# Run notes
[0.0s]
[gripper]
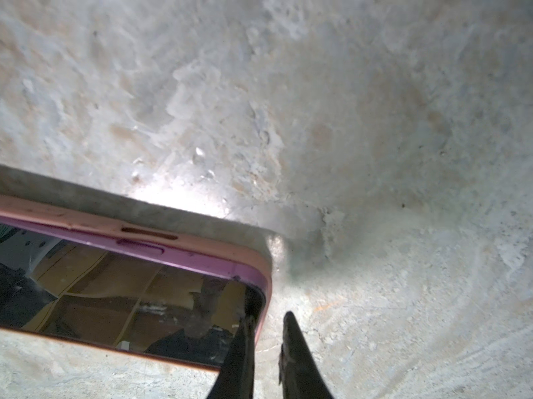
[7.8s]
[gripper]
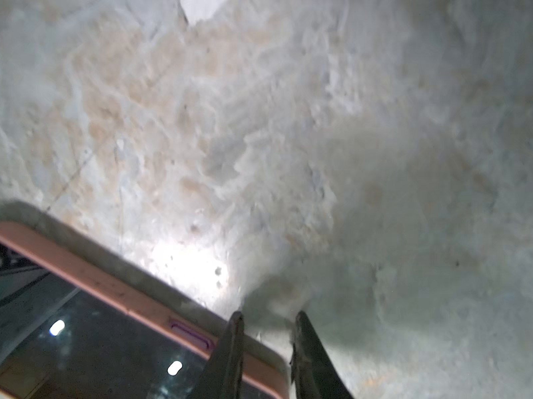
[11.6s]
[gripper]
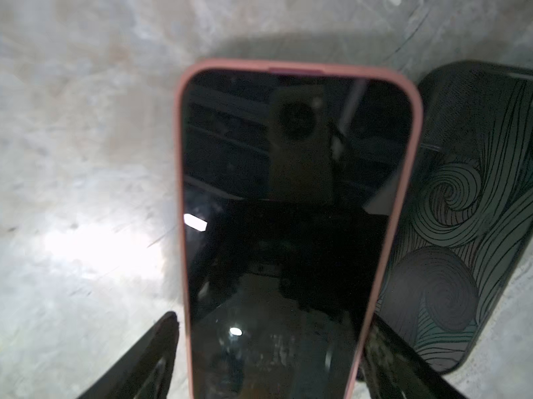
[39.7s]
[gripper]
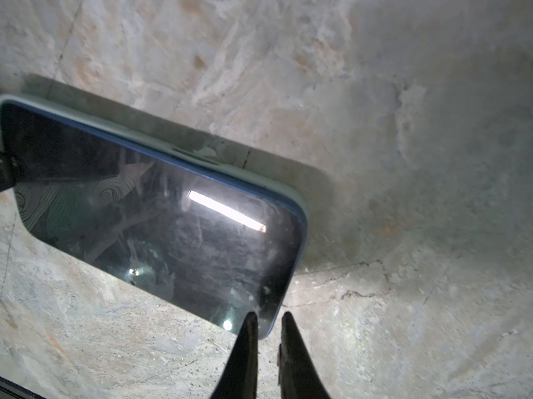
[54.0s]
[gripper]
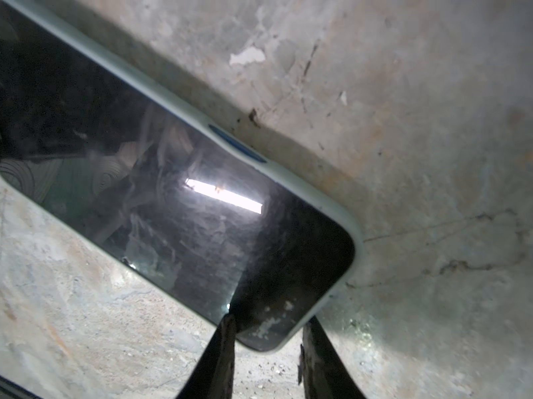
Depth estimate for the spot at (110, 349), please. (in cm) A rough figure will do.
15 centimeters

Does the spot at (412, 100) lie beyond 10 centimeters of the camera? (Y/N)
N

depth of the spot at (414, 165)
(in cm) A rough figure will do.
7 centimeters

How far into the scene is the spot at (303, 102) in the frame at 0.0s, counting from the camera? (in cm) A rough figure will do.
7 centimeters

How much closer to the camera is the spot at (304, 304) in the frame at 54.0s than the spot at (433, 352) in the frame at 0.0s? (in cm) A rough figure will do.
4 centimeters

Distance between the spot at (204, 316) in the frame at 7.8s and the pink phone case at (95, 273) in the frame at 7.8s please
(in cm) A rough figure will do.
5 centimeters

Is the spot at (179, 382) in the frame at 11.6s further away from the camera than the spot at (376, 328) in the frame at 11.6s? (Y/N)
Y

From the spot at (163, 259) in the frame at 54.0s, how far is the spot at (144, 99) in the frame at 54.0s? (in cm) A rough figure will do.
6 centimeters

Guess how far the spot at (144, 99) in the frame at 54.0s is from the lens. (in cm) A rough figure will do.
7 centimeters

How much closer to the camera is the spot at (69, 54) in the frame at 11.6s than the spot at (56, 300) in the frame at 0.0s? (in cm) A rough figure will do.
3 centimeters

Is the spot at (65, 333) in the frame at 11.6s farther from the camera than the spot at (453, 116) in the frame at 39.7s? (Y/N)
Y

